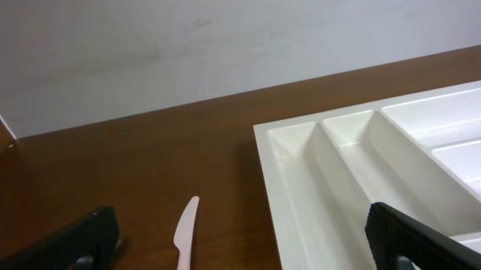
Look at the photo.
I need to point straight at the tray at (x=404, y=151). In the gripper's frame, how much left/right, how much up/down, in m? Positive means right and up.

(0.191, -0.093)

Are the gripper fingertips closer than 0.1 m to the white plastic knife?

no

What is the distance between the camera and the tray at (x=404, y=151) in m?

0.312

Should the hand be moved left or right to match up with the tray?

right

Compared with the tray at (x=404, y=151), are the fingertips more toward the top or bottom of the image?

bottom

